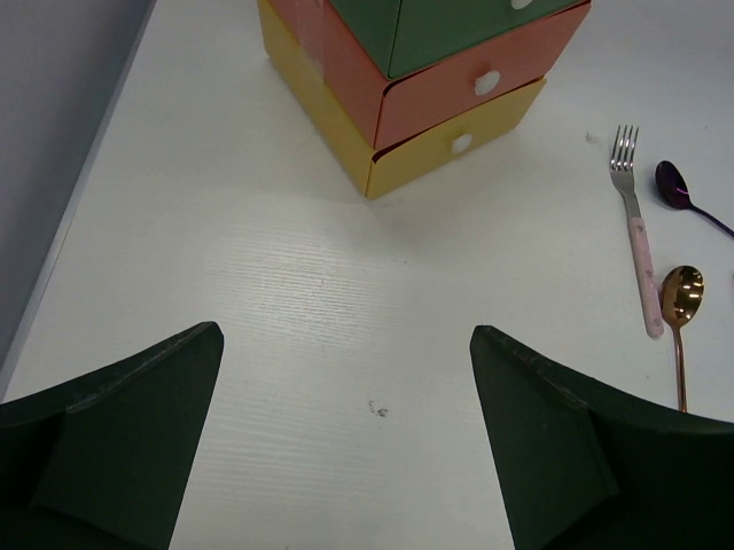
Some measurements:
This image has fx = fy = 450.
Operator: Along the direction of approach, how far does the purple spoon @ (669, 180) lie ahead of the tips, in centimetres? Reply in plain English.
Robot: Projected onto the approach axis, the distance from the fingertips to the purple spoon @ (669, 180) comes to 26.9 cm.
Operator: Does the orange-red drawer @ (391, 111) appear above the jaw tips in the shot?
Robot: Yes.
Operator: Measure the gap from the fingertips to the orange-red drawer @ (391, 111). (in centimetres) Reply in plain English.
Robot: From the end effector fingertips to the orange-red drawer @ (391, 111) it is 20.5 cm.
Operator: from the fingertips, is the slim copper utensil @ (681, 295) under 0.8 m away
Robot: Yes.
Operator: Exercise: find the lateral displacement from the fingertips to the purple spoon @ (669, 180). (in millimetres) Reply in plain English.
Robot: In the left-right direction, the purple spoon @ (669, 180) is displaced from the claw by 302 mm to the right.
